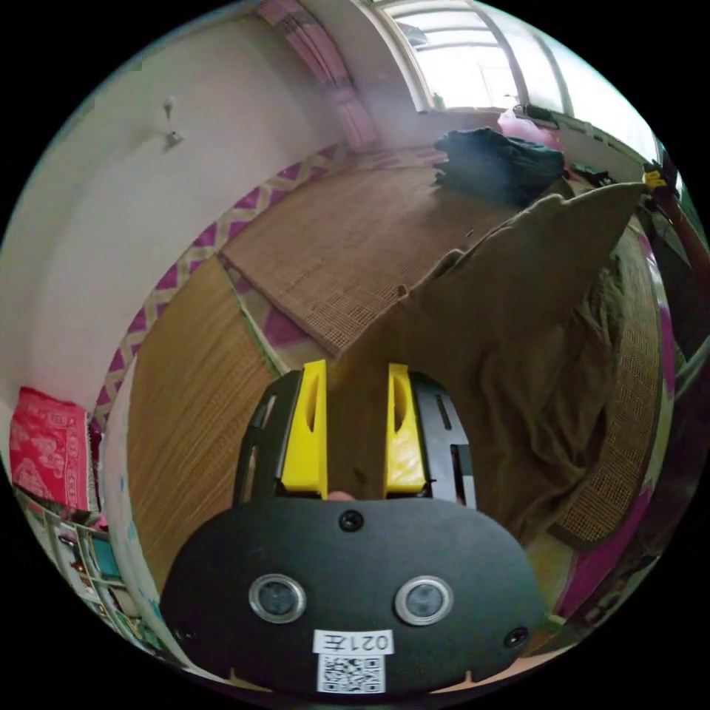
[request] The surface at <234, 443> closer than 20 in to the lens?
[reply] Yes
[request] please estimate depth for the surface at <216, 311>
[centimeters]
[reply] 62 cm
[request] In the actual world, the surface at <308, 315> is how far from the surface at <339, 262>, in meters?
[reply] 0.18 m
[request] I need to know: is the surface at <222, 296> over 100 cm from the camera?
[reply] No
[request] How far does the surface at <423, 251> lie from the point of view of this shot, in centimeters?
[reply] 41 cm
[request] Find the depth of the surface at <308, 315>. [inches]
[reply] 17 in
